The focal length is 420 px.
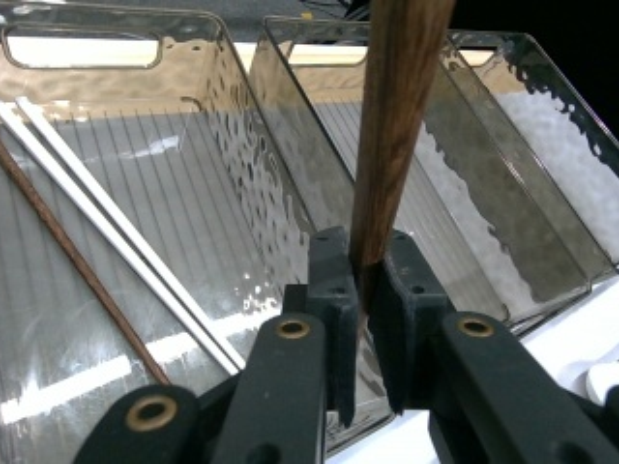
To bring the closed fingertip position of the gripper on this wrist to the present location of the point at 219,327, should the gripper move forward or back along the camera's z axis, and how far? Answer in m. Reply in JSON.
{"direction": "forward", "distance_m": 0.138}

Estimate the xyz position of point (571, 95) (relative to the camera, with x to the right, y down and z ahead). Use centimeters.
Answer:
(28.3, -14.7, 44.1)

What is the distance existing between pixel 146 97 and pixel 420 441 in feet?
0.99

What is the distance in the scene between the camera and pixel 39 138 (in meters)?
0.26

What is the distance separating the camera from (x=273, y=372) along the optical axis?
61 mm

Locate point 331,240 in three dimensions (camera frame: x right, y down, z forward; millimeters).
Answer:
(6, 2, 109)

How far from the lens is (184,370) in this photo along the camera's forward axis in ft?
0.76

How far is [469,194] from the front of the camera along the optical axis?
14.00 inches

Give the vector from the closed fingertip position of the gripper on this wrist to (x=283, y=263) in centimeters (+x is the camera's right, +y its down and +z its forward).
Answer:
(-2.9, 1.2, 14.6)

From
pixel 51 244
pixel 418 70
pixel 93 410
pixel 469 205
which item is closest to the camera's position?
pixel 418 70

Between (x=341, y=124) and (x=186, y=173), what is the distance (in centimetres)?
15.3

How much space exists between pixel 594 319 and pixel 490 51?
299 mm

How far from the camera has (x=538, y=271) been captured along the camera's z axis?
0.32 m

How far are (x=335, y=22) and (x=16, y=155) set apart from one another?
23.5 cm

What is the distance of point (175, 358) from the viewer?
0.23 meters

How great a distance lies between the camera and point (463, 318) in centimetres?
7.1

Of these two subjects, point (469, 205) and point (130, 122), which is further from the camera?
point (469, 205)

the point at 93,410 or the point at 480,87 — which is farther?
the point at 480,87

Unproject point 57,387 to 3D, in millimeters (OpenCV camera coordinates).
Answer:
(-123, 76, 207)

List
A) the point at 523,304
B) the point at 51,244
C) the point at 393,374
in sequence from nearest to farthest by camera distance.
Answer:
the point at 393,374 → the point at 51,244 → the point at 523,304

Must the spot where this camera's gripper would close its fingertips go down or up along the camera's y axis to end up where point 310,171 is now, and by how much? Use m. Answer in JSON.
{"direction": "up", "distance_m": 0.048}

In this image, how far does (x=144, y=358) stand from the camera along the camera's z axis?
22.7 centimetres

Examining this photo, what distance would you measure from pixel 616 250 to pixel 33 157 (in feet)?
1.71

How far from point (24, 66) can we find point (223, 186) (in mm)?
136

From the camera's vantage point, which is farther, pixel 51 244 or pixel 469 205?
pixel 469 205

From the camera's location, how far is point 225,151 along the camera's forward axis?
0.30 m

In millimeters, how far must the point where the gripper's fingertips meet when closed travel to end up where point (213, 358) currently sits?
159
